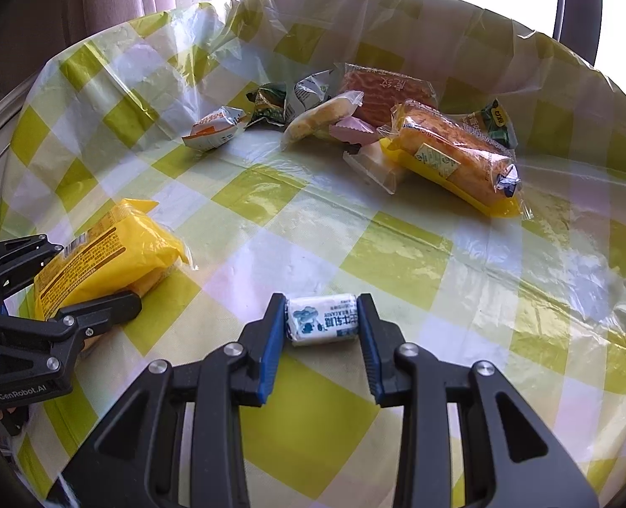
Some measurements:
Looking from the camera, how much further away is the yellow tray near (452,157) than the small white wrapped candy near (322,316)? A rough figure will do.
3 centimeters

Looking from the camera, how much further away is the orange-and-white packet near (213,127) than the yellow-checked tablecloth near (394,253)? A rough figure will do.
6 centimeters

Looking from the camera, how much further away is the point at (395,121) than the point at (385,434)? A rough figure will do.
7 centimeters

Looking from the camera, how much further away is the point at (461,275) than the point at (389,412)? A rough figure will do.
4 centimeters

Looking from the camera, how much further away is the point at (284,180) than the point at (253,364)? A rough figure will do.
12 centimeters

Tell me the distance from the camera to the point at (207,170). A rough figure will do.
21 centimeters

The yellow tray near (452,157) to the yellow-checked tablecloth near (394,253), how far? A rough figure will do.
8 centimeters

